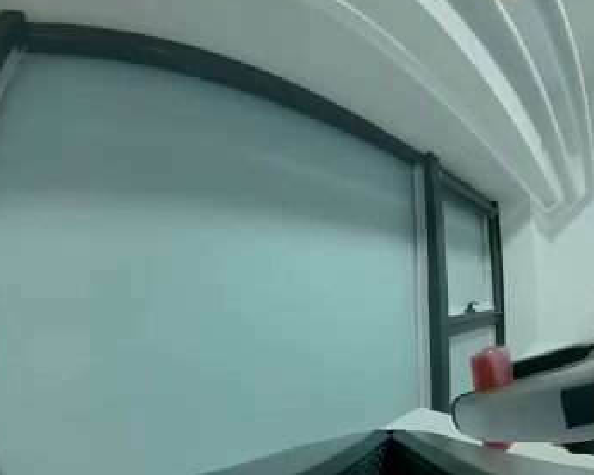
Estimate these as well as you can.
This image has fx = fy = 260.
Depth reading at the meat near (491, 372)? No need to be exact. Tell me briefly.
It's about 10 cm away.

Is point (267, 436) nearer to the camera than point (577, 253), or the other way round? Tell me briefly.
I'd say point (267, 436).

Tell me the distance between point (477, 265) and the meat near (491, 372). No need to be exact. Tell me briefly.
roughly 178 cm

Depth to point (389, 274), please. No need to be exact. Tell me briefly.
That's 105 cm.

